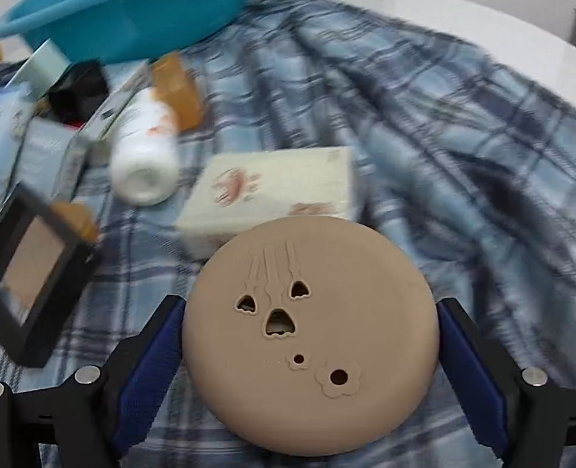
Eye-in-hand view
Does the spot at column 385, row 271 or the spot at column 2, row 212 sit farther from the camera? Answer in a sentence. It's the spot at column 2, row 212.
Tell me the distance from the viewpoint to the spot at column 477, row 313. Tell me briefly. 126 mm, roughly.
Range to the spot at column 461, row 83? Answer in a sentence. That's 220 mm.
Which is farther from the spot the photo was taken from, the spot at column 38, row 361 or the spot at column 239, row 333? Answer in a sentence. That's the spot at column 38, row 361.
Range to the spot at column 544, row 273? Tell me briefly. 124 mm.
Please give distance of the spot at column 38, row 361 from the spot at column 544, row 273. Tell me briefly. Somewhere around 227 mm.
